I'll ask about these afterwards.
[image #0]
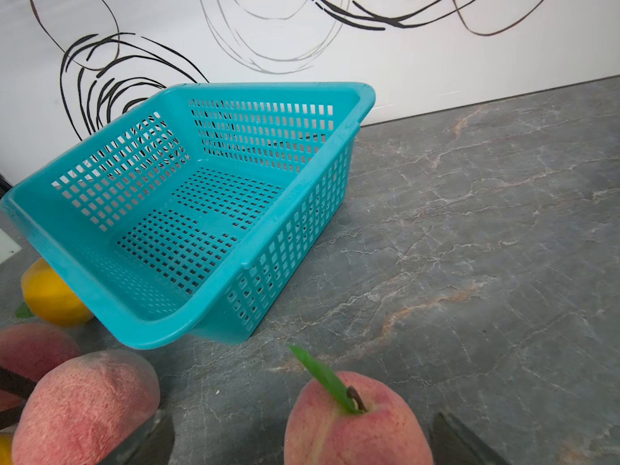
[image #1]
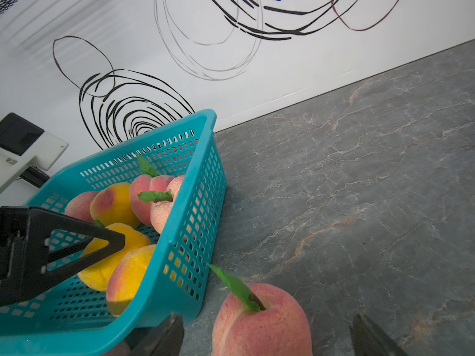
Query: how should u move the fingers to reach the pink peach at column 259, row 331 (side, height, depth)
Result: Move 0.01 metres left, 0.05 metres down and 0.01 metres forward.
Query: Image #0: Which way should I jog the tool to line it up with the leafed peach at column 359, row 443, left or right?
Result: That's right.
